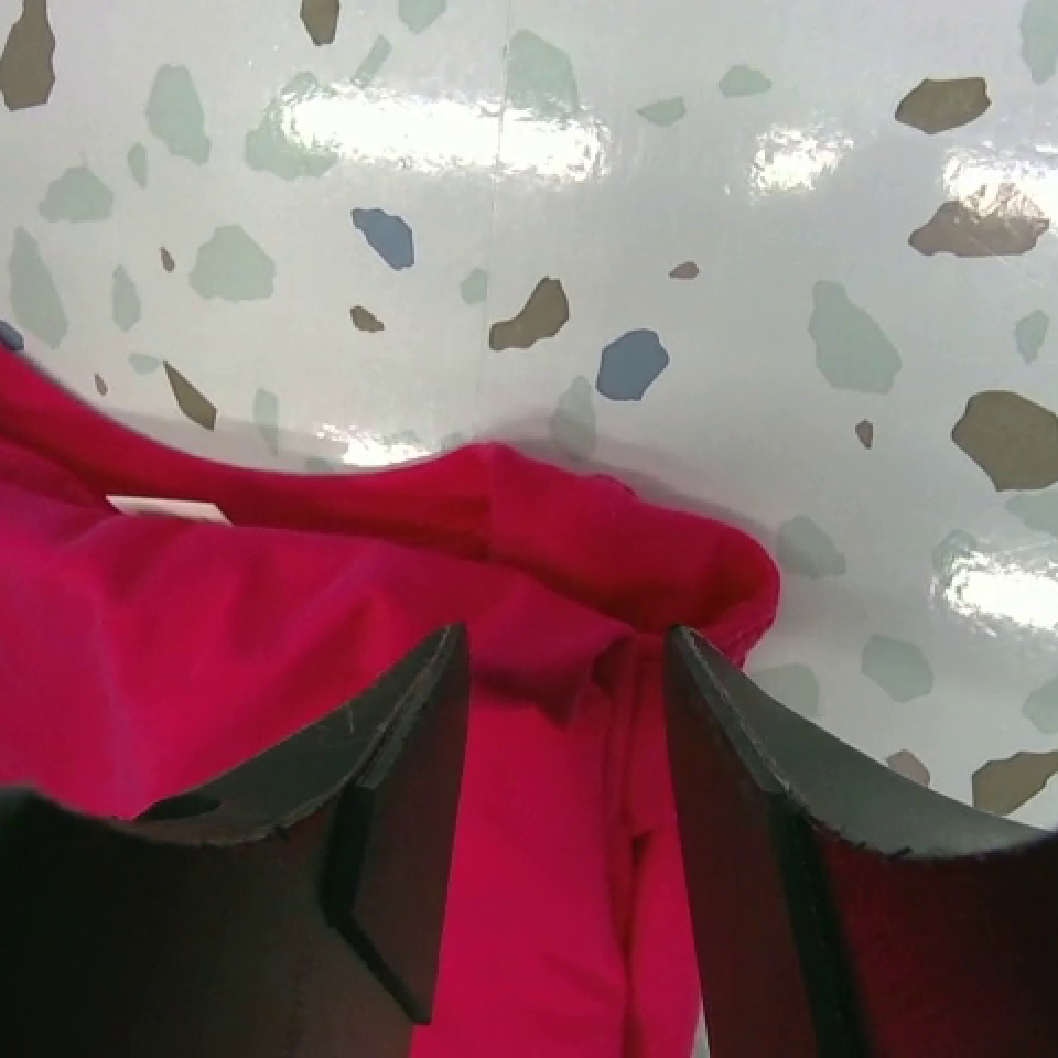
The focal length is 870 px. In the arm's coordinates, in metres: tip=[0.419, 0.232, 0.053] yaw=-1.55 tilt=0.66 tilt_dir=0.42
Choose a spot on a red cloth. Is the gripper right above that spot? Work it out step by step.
Red cloth: at (76, 649)
Going straight down, the gripper lands at: (590, 613)
Gap right in the image ≈ -0.103 m
Gap up in the image ≈ -0.010 m
Image right, in the arm's axes = (cos(yaw), sin(yaw)) = (cos(-1.55), sin(-1.55)) = (0.021, -1.000)
Image up, in the arm's axes = (-sin(yaw), cos(yaw)) = (1.000, 0.021)
Move = gap right × image right + gap up × image up = -0.103 × (0.021, -1.000) + (-0.010) × (1.000, 0.021) = (-0.012, 0.103) m
Goal = tip + move = (0.419, 0.232) + (-0.012, 0.103) = (0.407, 0.335) m
Distance to move = √((-0.012)² + 0.103²) = 0.104 m
Lined up (within 0.02 m)? 0.104 ≥ 0.02, so no
